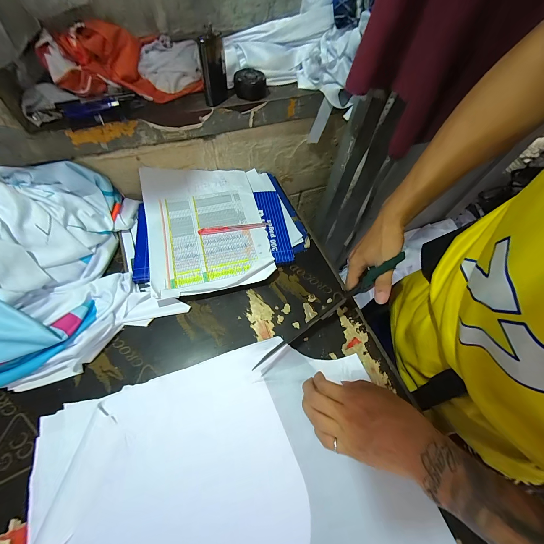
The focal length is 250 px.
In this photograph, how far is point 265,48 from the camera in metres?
0.446

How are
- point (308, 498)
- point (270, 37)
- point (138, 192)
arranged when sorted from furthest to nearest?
point (138, 192), point (270, 37), point (308, 498)

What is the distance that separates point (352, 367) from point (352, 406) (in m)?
0.095

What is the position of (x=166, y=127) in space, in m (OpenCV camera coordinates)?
(-0.182, -0.248, 0.423)

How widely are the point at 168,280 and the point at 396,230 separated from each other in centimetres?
37.0

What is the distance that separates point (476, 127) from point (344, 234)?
537 millimetres

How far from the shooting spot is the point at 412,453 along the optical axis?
259 millimetres

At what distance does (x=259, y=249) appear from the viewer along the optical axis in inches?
18.12

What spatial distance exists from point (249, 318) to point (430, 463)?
0.950 feet

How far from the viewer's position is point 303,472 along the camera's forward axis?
1.074ft

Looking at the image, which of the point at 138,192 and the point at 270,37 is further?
the point at 138,192

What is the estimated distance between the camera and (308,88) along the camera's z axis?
484mm

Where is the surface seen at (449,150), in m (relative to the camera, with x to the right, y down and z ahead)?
(0.224, -0.154, 0.310)

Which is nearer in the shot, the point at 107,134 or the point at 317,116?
the point at 107,134

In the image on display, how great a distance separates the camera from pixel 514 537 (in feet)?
0.659

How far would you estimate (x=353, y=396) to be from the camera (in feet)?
0.998

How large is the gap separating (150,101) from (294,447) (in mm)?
590

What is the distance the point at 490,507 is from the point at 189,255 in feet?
1.554

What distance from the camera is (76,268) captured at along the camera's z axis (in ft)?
1.377

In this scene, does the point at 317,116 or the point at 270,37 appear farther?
the point at 317,116

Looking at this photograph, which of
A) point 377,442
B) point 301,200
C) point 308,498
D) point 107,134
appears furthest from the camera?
point 301,200

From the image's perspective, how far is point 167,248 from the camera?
0.449m

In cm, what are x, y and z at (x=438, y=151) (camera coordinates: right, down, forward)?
(21.7, -15.7, 32.1)
